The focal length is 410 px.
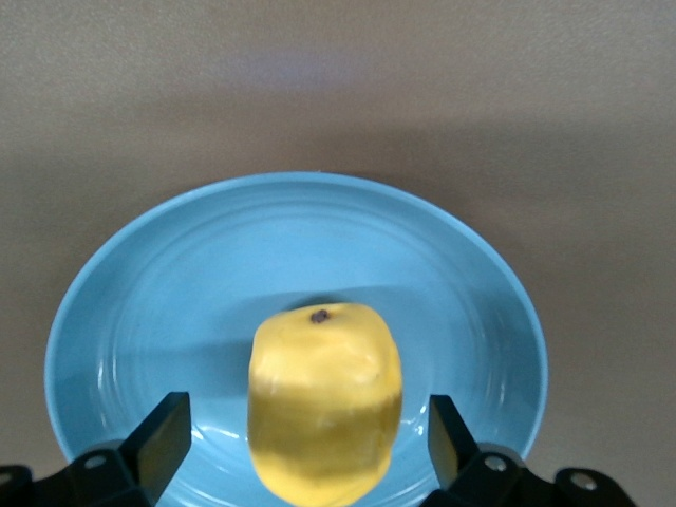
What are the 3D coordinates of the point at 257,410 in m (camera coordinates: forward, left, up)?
(0.144, 0.030, -0.055)

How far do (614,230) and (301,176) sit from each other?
0.13 meters

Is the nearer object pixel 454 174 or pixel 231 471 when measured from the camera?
pixel 454 174

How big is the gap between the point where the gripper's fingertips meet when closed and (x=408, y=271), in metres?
0.07

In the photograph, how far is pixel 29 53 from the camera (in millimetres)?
138

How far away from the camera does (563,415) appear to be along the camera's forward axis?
204 mm

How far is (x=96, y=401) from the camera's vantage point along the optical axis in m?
0.17

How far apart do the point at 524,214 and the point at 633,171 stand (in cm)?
4.5

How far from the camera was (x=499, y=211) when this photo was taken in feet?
0.54

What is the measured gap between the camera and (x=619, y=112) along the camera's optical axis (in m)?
0.15

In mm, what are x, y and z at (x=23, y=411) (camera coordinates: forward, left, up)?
(189, 148, -73)

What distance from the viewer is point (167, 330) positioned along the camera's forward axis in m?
0.17

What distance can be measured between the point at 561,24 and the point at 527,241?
0.08 metres

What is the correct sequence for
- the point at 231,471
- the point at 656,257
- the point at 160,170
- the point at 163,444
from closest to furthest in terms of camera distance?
the point at 163,444 → the point at 160,170 → the point at 656,257 → the point at 231,471

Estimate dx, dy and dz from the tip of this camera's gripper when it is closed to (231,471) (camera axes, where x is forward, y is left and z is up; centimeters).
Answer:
(3.2, 4.2, -4.5)

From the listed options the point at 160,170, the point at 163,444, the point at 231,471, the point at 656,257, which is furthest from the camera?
the point at 231,471

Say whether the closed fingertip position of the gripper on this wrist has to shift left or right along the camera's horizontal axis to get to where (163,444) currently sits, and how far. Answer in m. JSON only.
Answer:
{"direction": "left", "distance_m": 0.045}

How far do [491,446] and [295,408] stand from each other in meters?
0.06

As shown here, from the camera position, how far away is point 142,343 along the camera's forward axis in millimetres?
169

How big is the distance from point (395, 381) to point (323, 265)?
52 millimetres

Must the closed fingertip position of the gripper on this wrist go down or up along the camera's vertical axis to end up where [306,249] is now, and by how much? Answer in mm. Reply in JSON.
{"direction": "up", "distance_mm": 62}

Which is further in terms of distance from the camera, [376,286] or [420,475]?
[420,475]

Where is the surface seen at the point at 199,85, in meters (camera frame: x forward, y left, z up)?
(0.144, 0.050, 0.060)

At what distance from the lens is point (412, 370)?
0.587 ft

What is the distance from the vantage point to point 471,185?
0.16m

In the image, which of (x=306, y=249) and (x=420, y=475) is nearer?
(x=306, y=249)

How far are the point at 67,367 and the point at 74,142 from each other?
3.35 inches
